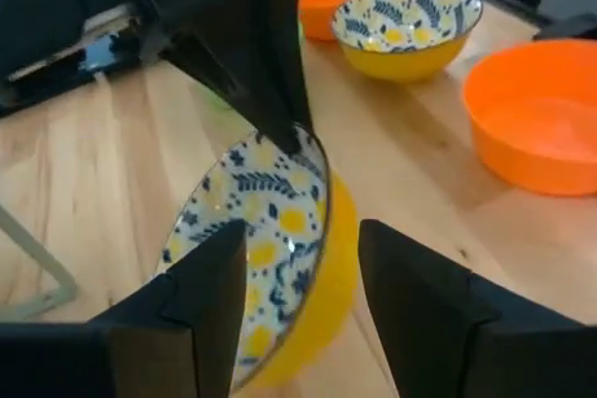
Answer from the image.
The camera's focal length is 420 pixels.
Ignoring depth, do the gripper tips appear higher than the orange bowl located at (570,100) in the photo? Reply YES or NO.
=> NO.
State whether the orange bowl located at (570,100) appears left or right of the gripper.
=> Right.
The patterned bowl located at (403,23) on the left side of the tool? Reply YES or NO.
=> NO.
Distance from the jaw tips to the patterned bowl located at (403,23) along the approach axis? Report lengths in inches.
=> About 12.7 inches.
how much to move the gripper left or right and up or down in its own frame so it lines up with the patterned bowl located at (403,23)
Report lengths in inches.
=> Right by 4.6 inches and up by 1.9 inches.
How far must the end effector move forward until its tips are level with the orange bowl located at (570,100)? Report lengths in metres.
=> About 0.208 metres.
